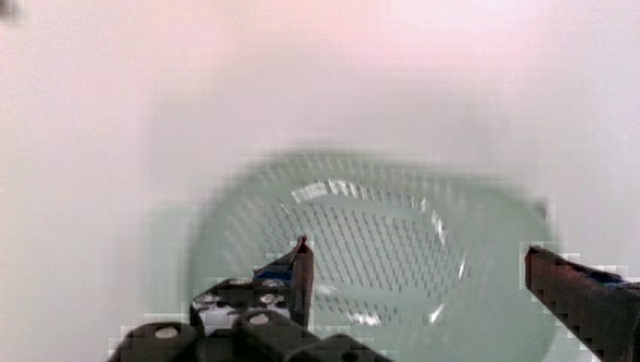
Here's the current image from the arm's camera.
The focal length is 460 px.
Looking through the camera, pixel (246, 332) is about 10 cm away.
Measured from the camera, pixel (606, 343) is 13 cm away.
The distance between the lens and pixel (283, 299) is 12 cm.
